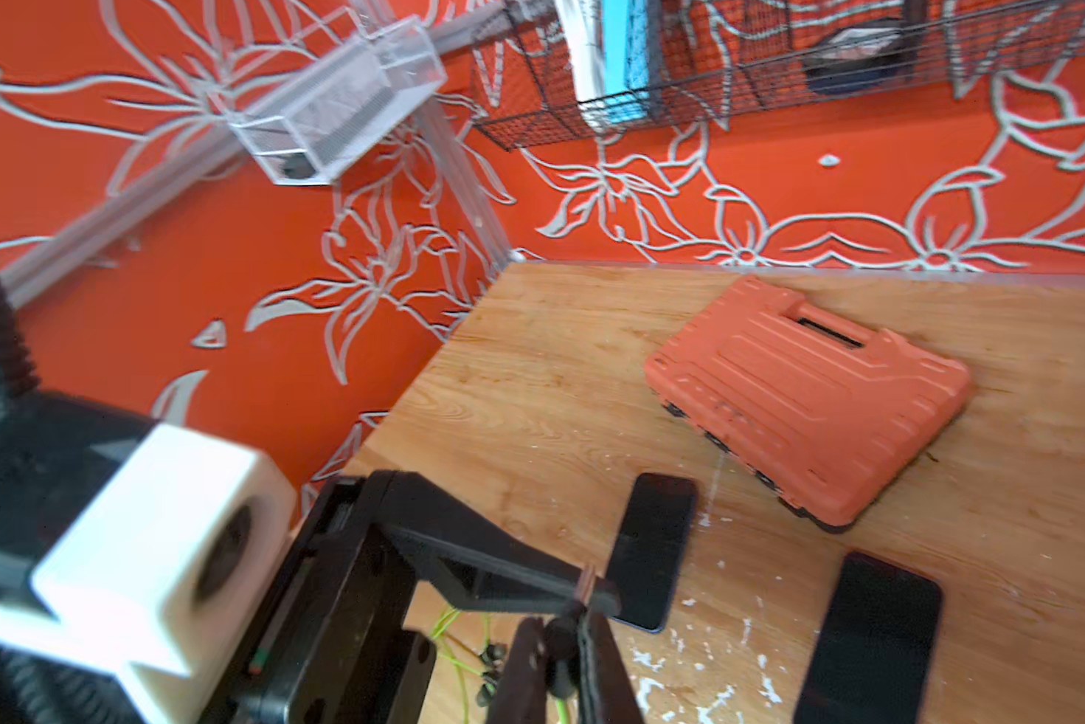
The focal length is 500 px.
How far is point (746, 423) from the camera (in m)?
0.49
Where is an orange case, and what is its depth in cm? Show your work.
Pixel: (806, 419)
Endpoints: (711, 303), (910, 462)
Apparent size = √((910 − 711)² + (462 − 303)²) = 255 px
Physical size ≈ 26.0 cm
Distance from the camera = focal length × physical size ÷ apparent size = 500 × 26.0 ÷ 255 = 51.0 cm
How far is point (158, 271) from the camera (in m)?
0.61
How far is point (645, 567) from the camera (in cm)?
48.7
